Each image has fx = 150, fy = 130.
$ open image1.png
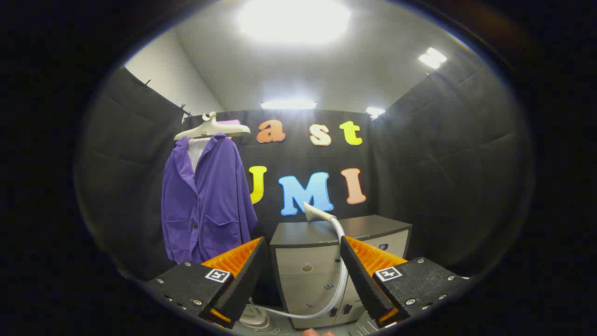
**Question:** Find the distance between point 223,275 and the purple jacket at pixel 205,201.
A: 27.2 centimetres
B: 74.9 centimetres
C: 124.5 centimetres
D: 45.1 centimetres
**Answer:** D

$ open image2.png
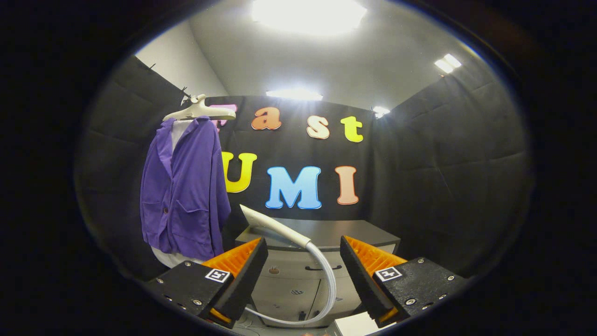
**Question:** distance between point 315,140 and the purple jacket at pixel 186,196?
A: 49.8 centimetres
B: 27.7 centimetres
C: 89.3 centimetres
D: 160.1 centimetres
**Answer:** C

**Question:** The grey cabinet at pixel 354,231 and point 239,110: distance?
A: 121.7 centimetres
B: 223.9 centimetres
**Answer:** A

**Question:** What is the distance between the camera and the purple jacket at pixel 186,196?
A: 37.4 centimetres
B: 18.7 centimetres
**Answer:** A

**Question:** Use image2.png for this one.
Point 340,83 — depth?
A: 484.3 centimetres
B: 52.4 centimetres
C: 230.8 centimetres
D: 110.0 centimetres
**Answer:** C

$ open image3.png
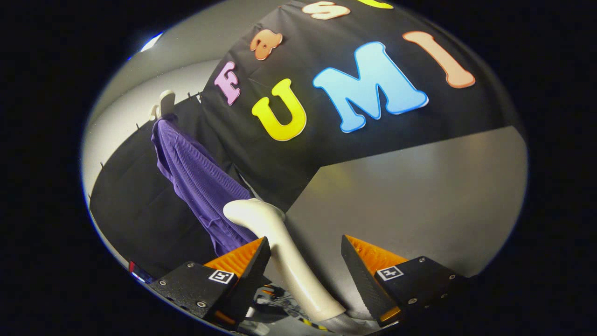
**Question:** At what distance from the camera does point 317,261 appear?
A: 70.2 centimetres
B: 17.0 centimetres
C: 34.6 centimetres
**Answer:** B

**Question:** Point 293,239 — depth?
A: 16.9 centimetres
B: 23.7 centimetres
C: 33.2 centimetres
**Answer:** B

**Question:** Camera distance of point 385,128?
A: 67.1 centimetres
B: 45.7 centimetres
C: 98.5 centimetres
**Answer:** B

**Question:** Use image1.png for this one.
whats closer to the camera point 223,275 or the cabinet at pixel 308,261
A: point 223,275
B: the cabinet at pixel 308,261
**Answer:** A

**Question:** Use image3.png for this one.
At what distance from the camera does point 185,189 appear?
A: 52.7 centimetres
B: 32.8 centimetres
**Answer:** B

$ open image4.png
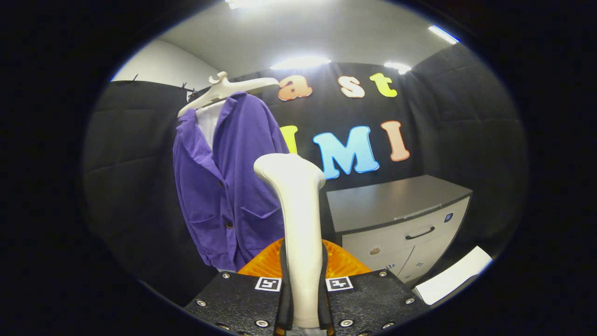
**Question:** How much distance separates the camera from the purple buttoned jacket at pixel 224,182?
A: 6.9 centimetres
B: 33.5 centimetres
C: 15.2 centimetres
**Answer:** B

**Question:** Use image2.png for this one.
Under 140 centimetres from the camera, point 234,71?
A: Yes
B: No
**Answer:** B

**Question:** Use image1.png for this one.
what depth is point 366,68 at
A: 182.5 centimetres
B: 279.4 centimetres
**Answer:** A

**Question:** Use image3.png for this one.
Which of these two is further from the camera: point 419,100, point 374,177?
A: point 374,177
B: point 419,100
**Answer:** B

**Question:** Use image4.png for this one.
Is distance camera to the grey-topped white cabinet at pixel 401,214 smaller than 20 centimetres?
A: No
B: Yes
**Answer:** A

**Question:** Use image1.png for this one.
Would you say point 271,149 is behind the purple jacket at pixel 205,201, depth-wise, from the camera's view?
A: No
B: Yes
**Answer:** B

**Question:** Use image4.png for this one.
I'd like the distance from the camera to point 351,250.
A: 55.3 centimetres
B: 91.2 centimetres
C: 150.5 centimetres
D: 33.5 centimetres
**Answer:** D

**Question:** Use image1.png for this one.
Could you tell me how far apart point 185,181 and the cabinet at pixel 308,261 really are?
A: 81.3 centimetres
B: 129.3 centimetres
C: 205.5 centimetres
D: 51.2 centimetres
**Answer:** D

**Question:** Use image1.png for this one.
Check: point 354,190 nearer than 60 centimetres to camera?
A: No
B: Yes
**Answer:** A

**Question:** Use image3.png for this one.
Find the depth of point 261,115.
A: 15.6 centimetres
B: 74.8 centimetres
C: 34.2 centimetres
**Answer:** B

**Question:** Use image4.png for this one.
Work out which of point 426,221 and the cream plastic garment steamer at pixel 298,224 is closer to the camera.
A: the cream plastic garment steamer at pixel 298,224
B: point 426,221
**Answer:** A

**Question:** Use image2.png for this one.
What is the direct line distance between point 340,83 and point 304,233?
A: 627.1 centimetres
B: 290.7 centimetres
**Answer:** B

